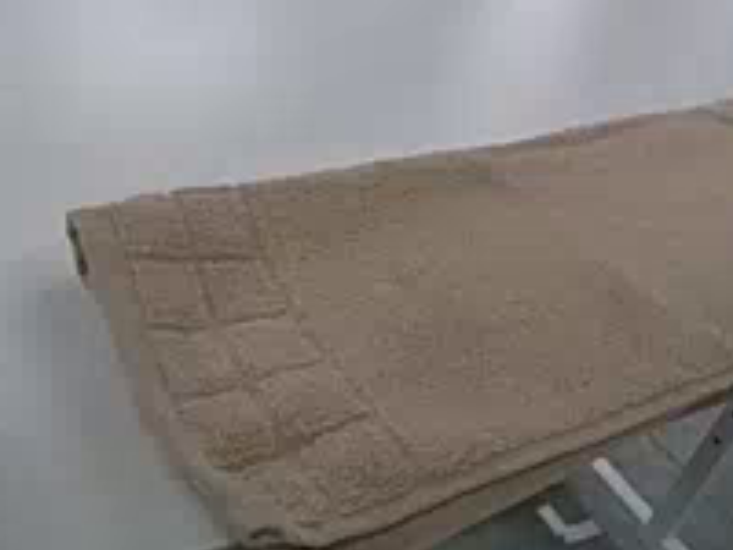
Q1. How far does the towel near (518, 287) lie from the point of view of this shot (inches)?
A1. Approx. 13.3 inches

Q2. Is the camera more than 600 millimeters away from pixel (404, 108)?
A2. Nope

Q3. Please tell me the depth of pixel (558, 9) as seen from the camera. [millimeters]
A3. Approx. 673 millimeters

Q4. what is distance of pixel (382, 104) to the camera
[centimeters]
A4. Approx. 45.5 centimeters

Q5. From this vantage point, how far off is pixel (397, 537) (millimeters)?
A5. Approx. 232 millimeters

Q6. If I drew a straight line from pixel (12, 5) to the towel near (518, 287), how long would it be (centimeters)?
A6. Approx. 35.7 centimeters

